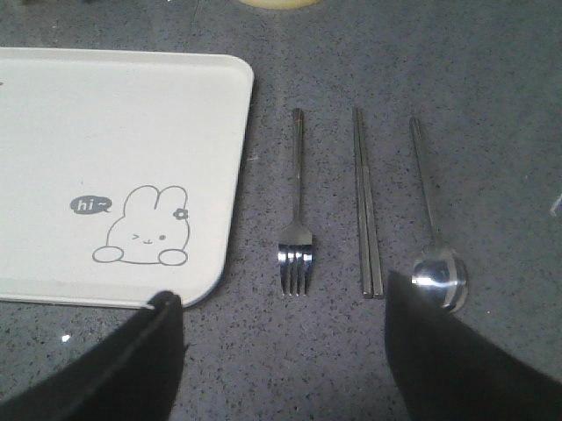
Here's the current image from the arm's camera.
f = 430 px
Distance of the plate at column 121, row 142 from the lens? roughly 37.9 centimeters
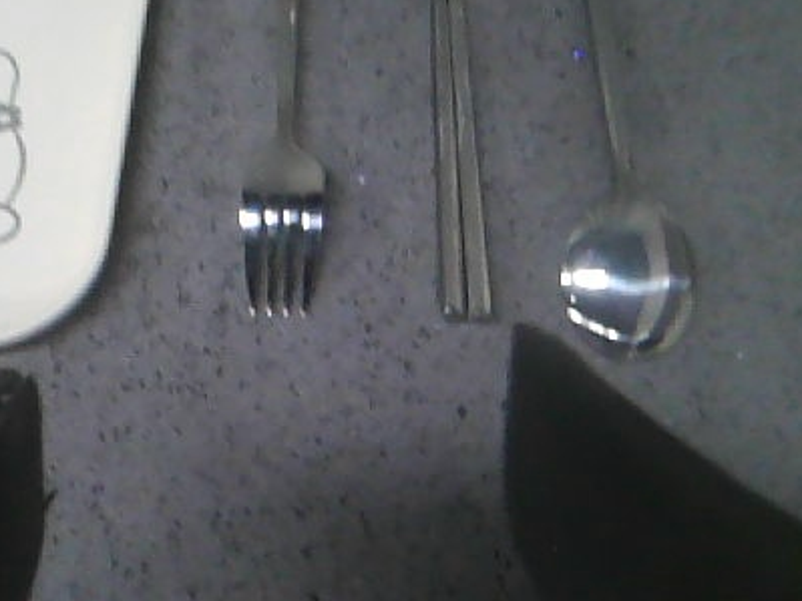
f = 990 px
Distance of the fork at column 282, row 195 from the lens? roughly 29.6 centimeters
